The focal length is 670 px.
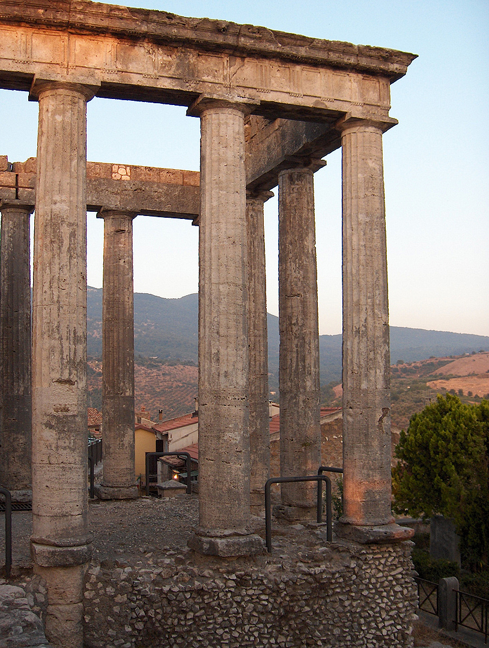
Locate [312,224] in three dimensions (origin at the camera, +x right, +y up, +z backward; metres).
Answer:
(1.43, 2.09, -14.03)

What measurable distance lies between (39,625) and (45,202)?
5.71 meters

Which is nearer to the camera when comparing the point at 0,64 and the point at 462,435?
the point at 0,64

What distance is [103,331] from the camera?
1634 centimetres

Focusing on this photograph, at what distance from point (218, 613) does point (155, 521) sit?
3.88 m

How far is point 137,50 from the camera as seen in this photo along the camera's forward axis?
10.5 m

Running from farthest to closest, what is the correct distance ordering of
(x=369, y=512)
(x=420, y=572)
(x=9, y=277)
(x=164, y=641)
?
(x=420, y=572) > (x=9, y=277) > (x=369, y=512) > (x=164, y=641)

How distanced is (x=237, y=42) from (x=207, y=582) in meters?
8.33

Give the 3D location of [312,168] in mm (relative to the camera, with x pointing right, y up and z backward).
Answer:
(1424, 3272, -14078)

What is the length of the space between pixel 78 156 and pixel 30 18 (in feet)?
6.92

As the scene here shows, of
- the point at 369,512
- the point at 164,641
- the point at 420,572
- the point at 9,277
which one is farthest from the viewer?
the point at 420,572

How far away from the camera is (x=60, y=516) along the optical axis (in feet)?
30.9

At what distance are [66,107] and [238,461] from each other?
5.95 meters

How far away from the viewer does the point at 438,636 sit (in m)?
16.0

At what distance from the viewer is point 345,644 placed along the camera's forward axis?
10.3m

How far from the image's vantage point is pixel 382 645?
1067 cm

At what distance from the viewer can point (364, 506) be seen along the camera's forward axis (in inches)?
437

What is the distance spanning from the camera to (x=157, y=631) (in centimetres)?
930

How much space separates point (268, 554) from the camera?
10.4 m

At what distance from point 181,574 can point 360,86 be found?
8.67 meters

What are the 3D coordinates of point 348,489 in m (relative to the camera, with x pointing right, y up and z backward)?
(1.75, -2.78, -11.23)

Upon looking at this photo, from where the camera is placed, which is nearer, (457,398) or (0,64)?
(0,64)

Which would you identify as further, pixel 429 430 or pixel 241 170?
pixel 429 430
